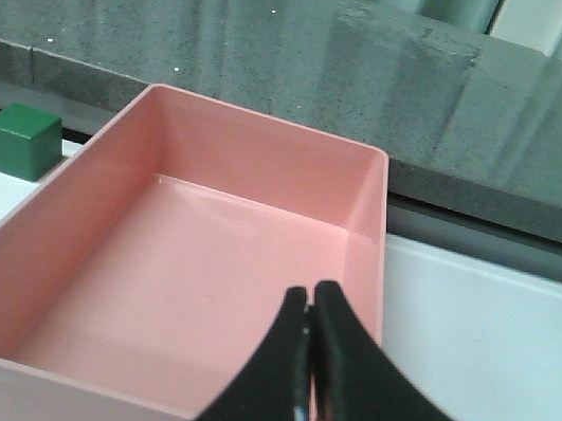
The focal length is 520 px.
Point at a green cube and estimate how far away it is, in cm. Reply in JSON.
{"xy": [21, 135], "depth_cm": 47.8}
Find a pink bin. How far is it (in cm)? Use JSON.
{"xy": [129, 286], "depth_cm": 42.1}
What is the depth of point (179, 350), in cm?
38.4
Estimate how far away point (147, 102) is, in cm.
48.9
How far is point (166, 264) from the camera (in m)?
0.45
